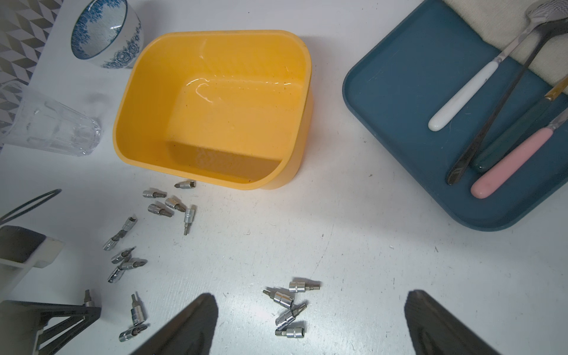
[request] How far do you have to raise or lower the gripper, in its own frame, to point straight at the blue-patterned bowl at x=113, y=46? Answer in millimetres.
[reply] 128 up
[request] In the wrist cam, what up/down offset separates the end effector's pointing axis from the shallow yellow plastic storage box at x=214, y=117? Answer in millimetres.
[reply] 39 up
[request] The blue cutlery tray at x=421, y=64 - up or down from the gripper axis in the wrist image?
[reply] up
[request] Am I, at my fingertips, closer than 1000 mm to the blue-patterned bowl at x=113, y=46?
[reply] yes
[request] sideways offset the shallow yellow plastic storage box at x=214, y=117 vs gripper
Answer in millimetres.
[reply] 119 to the left
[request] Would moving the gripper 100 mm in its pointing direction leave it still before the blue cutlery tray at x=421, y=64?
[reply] yes
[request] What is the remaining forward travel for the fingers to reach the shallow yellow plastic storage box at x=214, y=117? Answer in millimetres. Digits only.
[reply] 235
